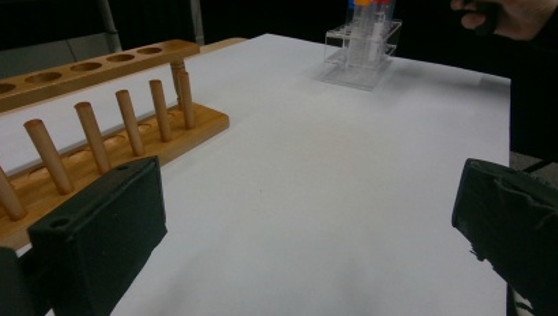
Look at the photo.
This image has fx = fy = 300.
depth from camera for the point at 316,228 0.215 m
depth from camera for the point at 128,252 0.071 m
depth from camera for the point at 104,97 0.391 m
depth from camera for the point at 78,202 0.063 m
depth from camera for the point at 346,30 0.448 m
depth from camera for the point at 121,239 0.069 m
